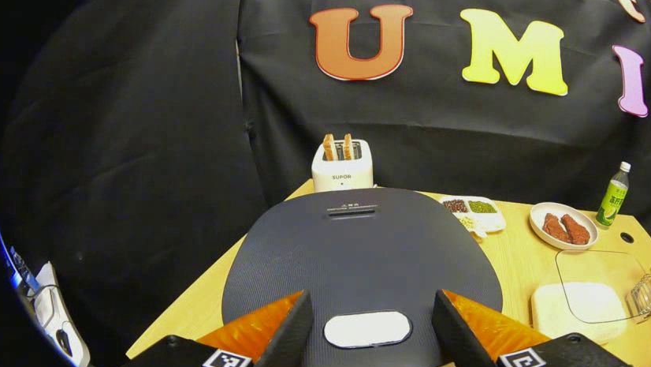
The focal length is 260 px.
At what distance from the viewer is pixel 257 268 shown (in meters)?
0.181

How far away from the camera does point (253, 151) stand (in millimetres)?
944

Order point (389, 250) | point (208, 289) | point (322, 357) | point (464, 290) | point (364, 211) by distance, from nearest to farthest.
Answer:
point (322, 357) < point (464, 290) < point (389, 250) < point (364, 211) < point (208, 289)

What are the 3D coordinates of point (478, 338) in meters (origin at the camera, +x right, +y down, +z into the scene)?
(0.061, 0.076, 0.072)

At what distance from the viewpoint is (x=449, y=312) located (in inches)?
3.95

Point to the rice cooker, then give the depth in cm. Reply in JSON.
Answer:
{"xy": [362, 281], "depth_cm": 15.8}

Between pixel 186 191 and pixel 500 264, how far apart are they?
3.068 ft

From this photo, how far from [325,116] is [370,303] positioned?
757 mm

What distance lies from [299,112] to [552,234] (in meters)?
0.858

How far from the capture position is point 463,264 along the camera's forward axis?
0.513 feet

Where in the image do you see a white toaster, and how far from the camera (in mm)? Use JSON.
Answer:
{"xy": [341, 166], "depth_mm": 505}

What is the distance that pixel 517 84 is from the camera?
21.38 inches

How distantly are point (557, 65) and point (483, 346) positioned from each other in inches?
35.59

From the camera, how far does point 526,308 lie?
25.6 cm

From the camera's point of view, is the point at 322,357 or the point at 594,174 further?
the point at 594,174

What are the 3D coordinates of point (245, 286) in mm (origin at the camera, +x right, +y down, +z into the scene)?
(-62, 83, 164)

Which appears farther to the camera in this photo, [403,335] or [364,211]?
[364,211]

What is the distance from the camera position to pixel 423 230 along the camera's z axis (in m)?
0.202

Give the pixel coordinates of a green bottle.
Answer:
[615, 196]

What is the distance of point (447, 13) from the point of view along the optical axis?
54.0cm

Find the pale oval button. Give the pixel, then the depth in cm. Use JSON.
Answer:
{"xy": [366, 329], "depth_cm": 12.1}
